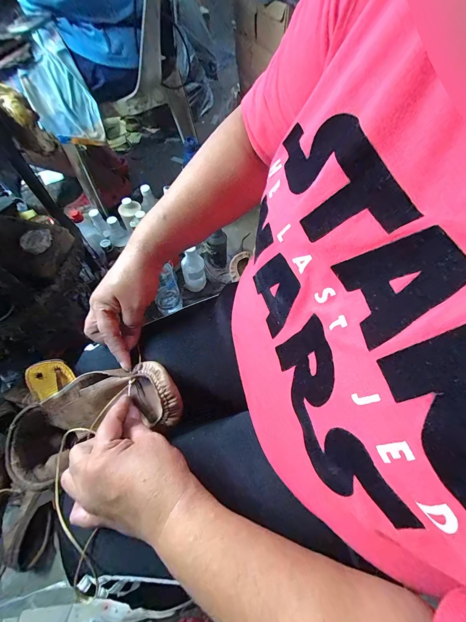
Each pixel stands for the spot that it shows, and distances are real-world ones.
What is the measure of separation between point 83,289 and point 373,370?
2.014 feet

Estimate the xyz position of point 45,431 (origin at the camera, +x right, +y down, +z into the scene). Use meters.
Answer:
(-0.252, 0.161, 0.361)

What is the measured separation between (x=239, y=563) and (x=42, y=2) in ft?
3.28

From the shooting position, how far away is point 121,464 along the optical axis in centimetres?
21.0

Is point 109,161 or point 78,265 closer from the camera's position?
point 78,265

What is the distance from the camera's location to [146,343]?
32.2 centimetres

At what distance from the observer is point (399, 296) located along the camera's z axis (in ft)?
0.43

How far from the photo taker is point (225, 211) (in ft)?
1.05

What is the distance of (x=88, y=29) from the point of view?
611 millimetres

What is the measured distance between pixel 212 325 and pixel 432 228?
24.2 centimetres

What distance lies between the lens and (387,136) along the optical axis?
136mm

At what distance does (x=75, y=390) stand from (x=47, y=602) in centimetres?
56.6

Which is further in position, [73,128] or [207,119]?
[207,119]

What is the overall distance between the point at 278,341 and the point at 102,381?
8.04 inches

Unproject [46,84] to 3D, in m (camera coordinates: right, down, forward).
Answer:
(-0.445, -0.539, 0.643)

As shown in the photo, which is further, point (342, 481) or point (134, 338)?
point (134, 338)

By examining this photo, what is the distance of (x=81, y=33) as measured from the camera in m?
0.62

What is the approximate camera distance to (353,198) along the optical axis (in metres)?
0.15

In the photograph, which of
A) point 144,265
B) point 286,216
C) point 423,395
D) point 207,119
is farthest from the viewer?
point 207,119

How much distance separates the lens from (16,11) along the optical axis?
0.67 meters

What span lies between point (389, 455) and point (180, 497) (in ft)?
0.52

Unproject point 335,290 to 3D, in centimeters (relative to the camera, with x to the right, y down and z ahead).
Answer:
(6.0, -1.2, 15.8)

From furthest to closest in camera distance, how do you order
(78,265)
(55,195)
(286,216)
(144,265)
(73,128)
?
(55,195) > (73,128) > (78,265) > (144,265) > (286,216)
